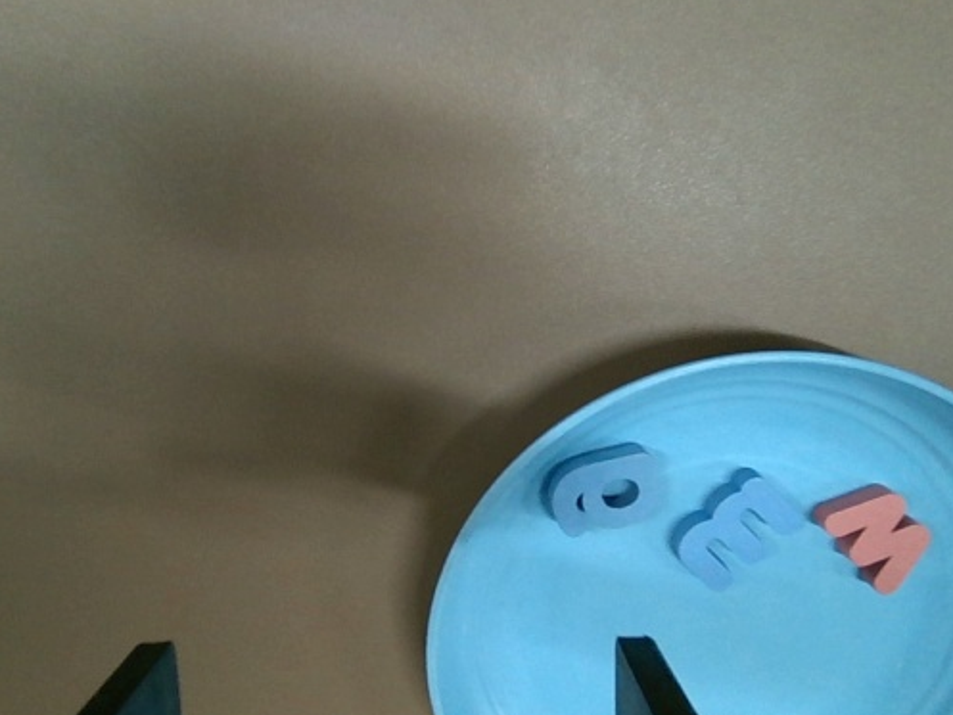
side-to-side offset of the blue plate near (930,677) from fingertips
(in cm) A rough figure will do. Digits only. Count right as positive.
17

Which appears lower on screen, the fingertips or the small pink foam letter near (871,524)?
the fingertips

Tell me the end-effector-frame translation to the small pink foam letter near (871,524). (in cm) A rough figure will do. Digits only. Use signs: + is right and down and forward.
[14, -1, 6]

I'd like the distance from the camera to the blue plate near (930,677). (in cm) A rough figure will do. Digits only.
25

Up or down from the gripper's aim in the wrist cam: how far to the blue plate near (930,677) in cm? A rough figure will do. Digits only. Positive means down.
5

